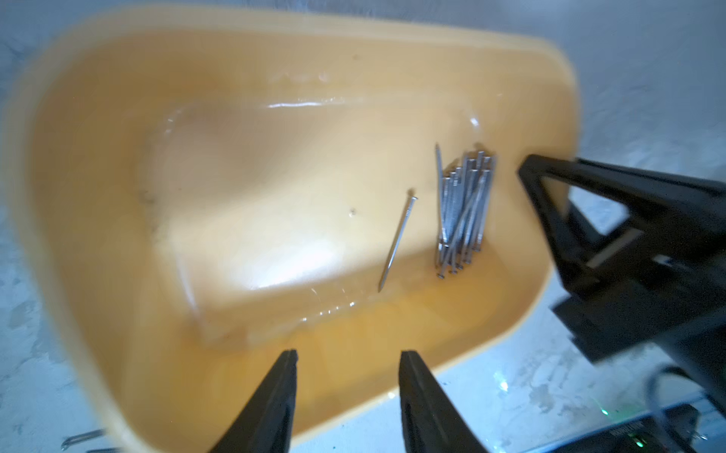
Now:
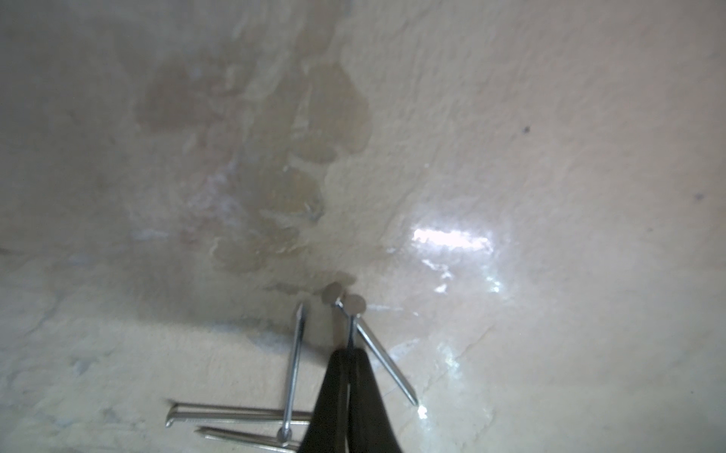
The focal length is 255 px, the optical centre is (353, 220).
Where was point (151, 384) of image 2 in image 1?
[51, 429]
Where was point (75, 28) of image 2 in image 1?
out of view
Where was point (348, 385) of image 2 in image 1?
on the gripper
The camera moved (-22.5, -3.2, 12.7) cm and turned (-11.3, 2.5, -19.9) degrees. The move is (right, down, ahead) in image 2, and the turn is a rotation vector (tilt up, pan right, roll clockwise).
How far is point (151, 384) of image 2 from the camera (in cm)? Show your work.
Same point in image 1: (51, 429)
Lens distortion: small, but non-square pixels can throw off triangulation
Estimated depth ≈ 9.5 cm
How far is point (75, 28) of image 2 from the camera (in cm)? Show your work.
Same point in image 1: out of view, so can't triangulate
Estimated depth ≈ 4.5 cm
